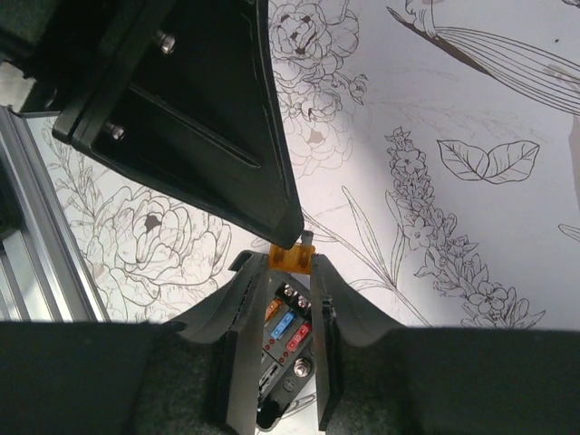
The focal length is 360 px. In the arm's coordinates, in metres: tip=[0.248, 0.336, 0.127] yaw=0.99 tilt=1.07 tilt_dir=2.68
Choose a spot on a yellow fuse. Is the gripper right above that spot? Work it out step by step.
Yellow fuse: at (276, 303)
Spot straight below the gripper: (279, 262)
Gap right in the image: about -0.024 m
Gap up in the image: about -0.020 m
Image right, in the arm's axes = (cos(yaw), sin(yaw)) = (cos(0.99), sin(0.99)) = (0.549, 0.836)
Image up, in the arm's axes = (-sin(yaw), cos(yaw)) = (-0.836, 0.549)
Move = gap right * image right + gap up * image up = -0.024 * (0.549, 0.836) + (-0.020) * (-0.836, 0.549) = (0.004, -0.031) m
Target = tip + move = (0.248, 0.336) + (0.004, -0.031) = (0.252, 0.305) m
Length of the move = sqrt(0.004^2 + (-0.031)^2) = 0.031 m
Lined up (within 0.02 m)? 0.031 >= 0.02, so no
